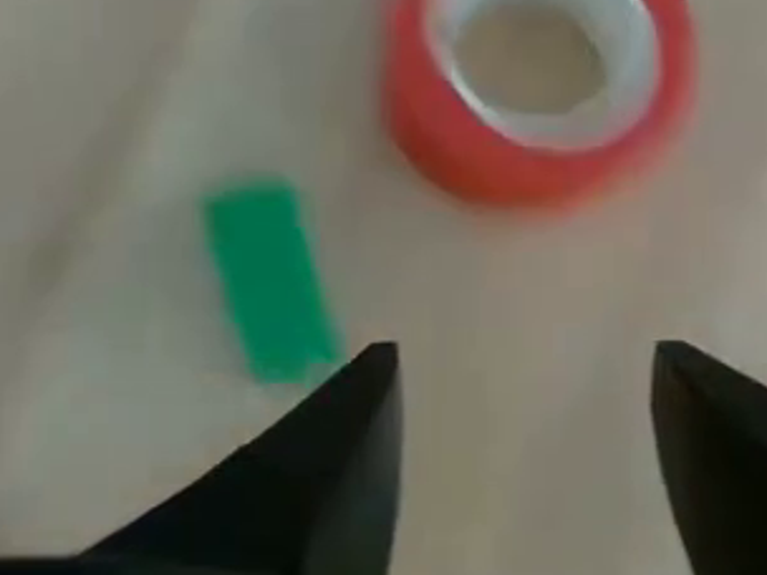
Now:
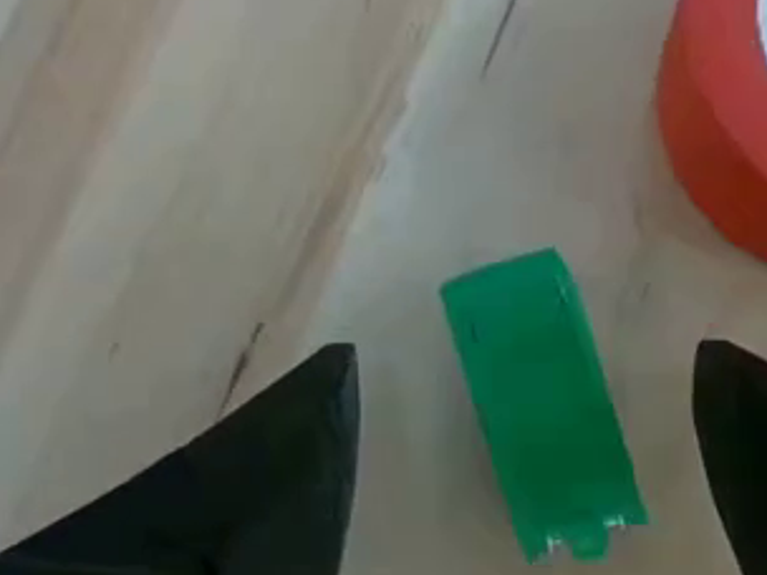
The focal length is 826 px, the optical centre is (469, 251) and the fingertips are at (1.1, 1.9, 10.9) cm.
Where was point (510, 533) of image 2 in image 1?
[243, 356]
